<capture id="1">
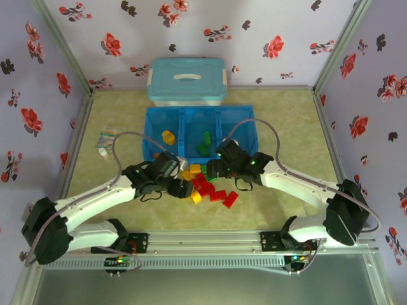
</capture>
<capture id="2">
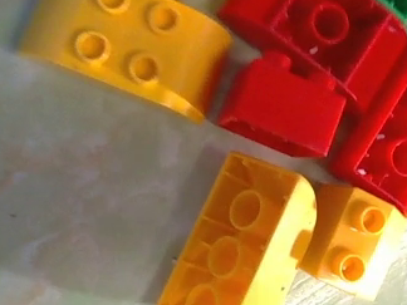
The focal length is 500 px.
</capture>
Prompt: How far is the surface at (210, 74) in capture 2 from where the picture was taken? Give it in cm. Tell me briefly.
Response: About 16.3 centimetres.

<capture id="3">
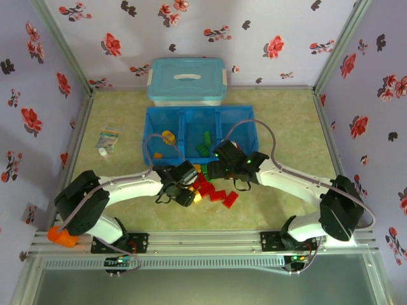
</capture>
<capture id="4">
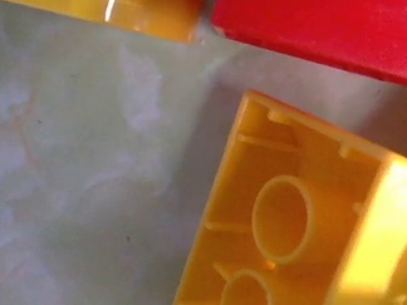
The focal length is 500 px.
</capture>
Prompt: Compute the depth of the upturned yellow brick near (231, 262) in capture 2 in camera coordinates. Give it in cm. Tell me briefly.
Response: 14.9 centimetres or so.

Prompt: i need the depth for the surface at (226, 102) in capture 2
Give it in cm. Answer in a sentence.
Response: I'd say 15.9 centimetres.

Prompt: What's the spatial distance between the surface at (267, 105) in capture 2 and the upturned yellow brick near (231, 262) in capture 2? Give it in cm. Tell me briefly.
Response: Straight line: 4.9 centimetres.

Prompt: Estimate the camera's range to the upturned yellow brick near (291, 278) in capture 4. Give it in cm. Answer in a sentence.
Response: That's 7.0 centimetres.

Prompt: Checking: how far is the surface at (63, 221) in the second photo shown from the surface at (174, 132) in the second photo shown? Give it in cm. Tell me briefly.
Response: Best guess: 4.7 centimetres.

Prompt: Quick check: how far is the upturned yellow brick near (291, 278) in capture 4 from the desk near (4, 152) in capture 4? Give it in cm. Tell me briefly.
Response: 5.9 centimetres

